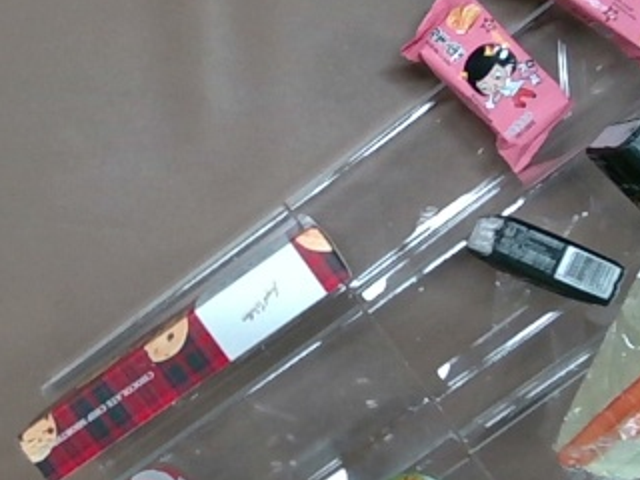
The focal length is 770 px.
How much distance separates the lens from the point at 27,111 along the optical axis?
56.9 cm

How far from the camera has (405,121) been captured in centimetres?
58.4

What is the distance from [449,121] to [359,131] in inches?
2.59

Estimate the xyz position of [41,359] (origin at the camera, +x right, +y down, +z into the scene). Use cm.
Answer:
(-21.8, 9.3, 57.7)

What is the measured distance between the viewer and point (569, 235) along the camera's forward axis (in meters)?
0.593

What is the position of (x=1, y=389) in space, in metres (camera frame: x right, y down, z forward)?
(-0.251, 0.117, 0.576)

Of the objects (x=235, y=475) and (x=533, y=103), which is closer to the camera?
(x=533, y=103)

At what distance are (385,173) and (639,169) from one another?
0.182 meters

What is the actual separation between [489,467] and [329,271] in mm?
228

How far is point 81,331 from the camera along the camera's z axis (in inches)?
22.76

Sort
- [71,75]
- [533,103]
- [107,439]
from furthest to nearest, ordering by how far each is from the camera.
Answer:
[71,75], [533,103], [107,439]

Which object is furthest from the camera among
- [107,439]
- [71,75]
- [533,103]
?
[71,75]

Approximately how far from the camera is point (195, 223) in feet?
1.903

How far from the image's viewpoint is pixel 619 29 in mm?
531

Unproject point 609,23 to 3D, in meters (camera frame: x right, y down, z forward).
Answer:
(0.185, -0.140, 0.531)

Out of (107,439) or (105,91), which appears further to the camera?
(105,91)

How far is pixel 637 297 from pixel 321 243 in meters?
0.176

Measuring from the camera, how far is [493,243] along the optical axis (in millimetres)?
453

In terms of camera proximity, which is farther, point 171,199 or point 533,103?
point 171,199

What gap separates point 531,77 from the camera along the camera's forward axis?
0.527 metres

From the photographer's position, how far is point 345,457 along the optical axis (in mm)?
592

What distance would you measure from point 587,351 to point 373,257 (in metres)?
0.172

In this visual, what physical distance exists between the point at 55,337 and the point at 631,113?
1.511ft
